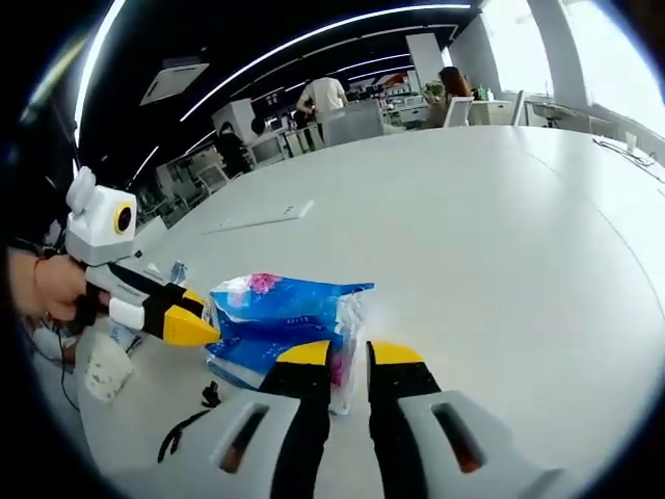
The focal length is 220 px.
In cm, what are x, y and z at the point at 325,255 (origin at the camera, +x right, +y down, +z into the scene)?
(-2.0, 1.5, 24.2)

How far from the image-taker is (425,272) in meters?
0.177

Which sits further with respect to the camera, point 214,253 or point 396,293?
point 214,253

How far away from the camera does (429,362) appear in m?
0.115

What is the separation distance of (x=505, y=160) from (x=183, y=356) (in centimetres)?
58.5

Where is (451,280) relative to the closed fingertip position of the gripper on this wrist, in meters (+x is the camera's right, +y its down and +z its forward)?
(0.076, -0.024, 0.034)

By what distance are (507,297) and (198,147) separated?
261.41 inches

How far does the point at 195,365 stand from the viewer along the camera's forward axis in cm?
15.2

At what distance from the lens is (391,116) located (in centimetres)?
241.8

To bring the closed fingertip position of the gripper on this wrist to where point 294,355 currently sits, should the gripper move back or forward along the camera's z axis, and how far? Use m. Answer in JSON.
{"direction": "back", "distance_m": 0.038}

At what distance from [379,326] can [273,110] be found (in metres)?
3.802

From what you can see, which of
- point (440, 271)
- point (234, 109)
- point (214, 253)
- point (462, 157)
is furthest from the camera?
point (234, 109)

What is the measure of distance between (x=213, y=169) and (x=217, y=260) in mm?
3101

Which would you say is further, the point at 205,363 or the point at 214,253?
the point at 214,253

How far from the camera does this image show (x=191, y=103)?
3.392 meters

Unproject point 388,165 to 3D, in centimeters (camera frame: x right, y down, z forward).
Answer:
(9.4, -16.2, 44.2)

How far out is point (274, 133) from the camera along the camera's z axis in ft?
8.483

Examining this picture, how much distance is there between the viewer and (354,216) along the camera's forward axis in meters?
0.294

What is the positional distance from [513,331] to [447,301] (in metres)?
0.058

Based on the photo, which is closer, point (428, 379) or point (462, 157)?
point (428, 379)

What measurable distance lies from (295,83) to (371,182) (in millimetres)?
6004

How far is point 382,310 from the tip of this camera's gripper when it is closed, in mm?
38

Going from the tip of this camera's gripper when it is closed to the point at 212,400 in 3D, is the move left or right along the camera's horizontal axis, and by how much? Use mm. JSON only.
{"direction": "left", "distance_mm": 110}

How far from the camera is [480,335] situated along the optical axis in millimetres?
115

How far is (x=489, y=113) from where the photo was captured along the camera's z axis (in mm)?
2051

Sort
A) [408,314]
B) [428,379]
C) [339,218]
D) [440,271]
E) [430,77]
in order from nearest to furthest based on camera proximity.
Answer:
[428,379], [408,314], [440,271], [339,218], [430,77]

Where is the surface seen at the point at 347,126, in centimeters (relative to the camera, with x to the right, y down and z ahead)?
(2.5, -82.6, 141.7)
